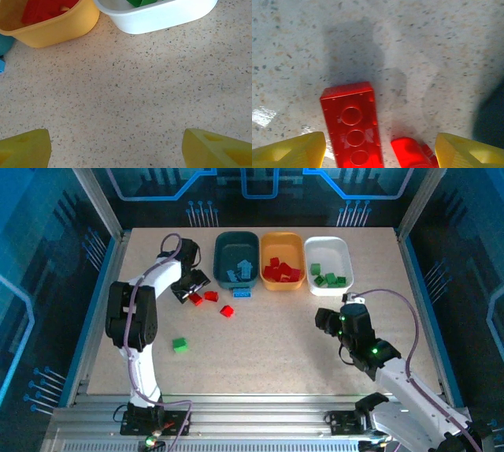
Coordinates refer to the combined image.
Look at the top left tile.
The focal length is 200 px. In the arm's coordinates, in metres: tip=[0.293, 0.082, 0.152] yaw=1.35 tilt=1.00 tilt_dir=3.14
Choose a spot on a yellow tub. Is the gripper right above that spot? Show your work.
Yellow tub: pixel (49, 34)
Spot straight below the gripper: (160, 159)
Error right in the image: about -0.134 m
Error up in the image: about 0.166 m
Image right, in the arm's axes = (cos(yaw), sin(yaw)) = (cos(1.35), sin(1.35)) = (0.219, 0.976)
Image up, in the arm's axes = (-sin(yaw), cos(yaw)) = (-0.976, 0.219)
Move = error right * image right + error up * image up = -0.134 * (0.219, 0.976) + 0.166 * (-0.976, 0.219) = (-0.191, -0.094) m
Goal = tip + move = (0.293, 0.082) + (-0.191, -0.094) = (0.102, -0.012) m
Length of the move = sqrt((-0.191)^2 + (-0.094)^2) = 0.213 m
Lined up (within 0.02 m)? 0.213 >= 0.02, so no
